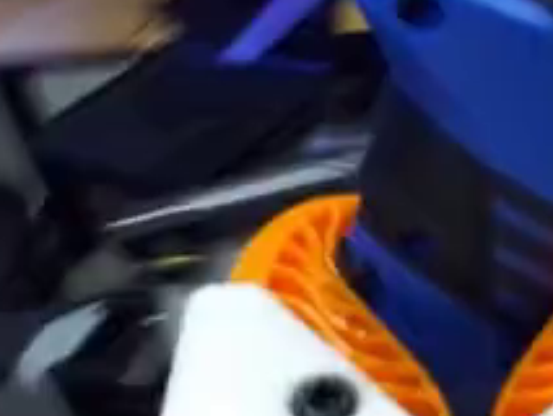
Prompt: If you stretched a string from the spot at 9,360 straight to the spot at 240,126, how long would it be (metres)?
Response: 0.578

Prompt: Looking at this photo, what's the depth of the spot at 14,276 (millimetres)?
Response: 1869

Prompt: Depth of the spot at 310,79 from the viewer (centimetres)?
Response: 111.5

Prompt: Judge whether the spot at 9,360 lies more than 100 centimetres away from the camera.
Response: No.

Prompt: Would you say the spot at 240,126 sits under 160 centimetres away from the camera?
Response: Yes.

